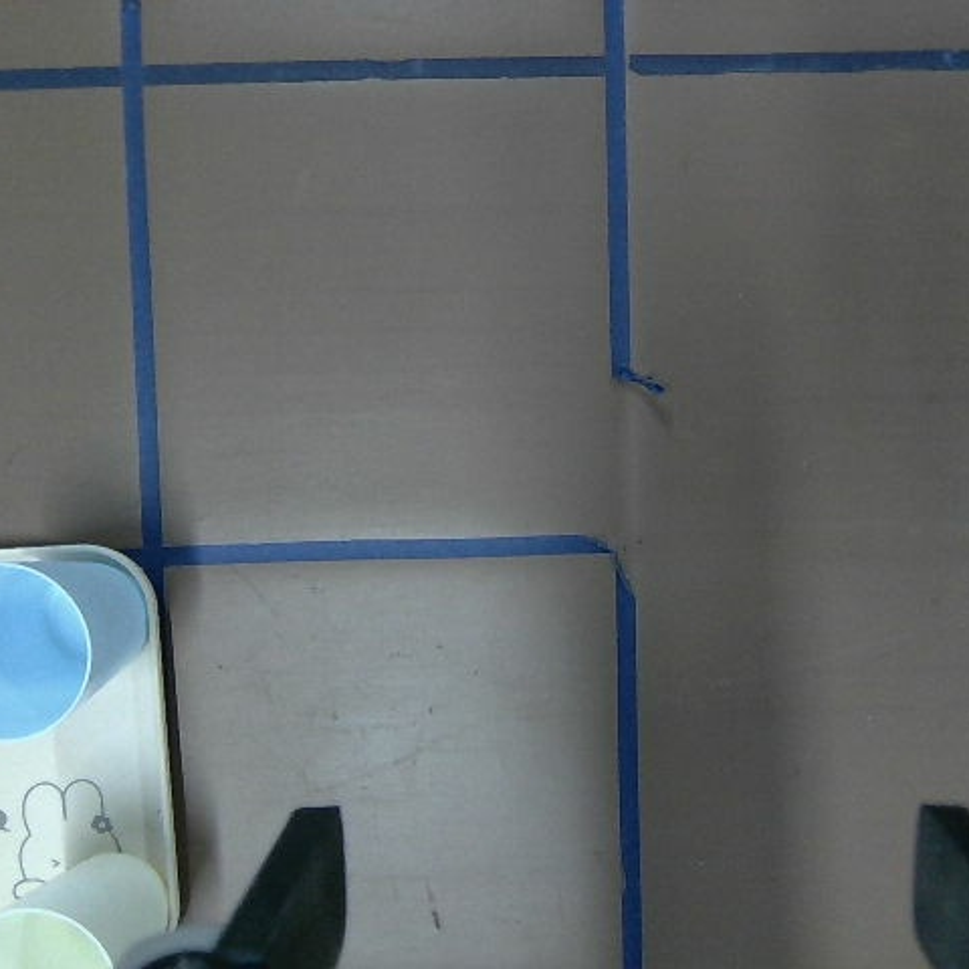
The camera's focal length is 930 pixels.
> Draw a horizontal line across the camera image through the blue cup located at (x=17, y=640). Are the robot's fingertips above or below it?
In the camera image, the robot's fingertips are below the blue cup located at (x=17, y=640).
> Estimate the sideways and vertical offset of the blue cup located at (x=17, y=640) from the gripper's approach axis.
The gripper should go 28.1 centimeters left and 4.8 centimeters down.
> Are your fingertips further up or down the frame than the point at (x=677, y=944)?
In the frame, the fingertips appear further up.
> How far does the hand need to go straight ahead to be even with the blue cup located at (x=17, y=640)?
Around 29.3 centimeters forward.
